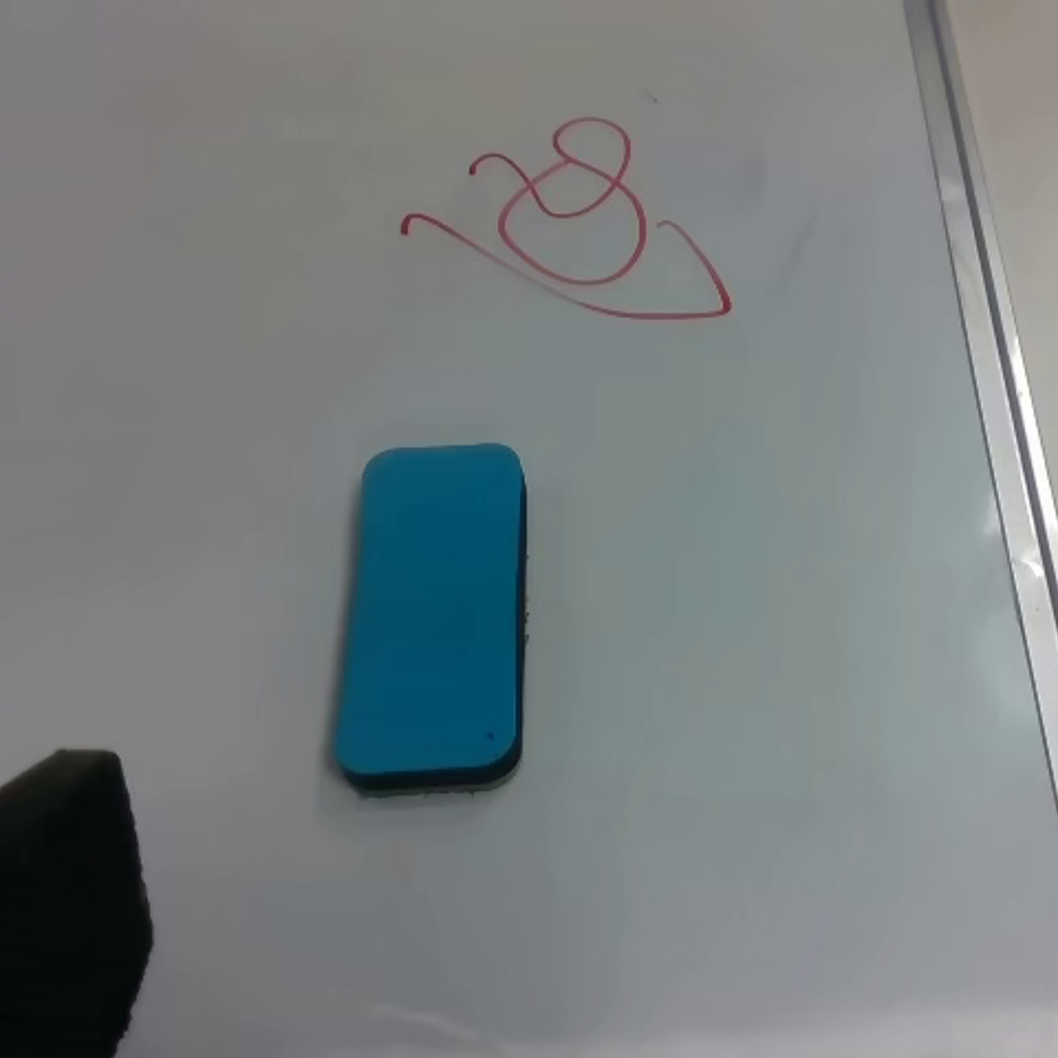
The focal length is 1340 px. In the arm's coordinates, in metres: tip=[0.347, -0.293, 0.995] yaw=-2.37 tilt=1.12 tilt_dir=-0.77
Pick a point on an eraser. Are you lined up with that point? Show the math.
Eraser: at (435, 616)
Going straight down, the gripper lands: below the picture
Gap right in the picture ≈ -0.083 m
Gap up in the picture ≈ 0.220 m
Picture right, in the arm's axes = (cos(yaw), sin(yaw)) = (cos(-2.37), sin(-2.37)) = (-0.717, -0.697)
Picture up, in the arm's axes = (-sin(yaw), cos(yaw)) = (0.697, -0.717)
Move = gap right * picture right + gap up * picture up = -0.083 * (-0.717, -0.697) + 0.220 * (0.697, -0.717) = (0.213, -0.100) m
New position = tip + move = (0.347, -0.293) + (0.213, -0.100) = (0.560, -0.393) m
Length of the move = sqrt(0.213^2 + (-0.100)^2) = 0.235 m
Lined up (within 0.02 m)? 0.235 >= 0.02, so no
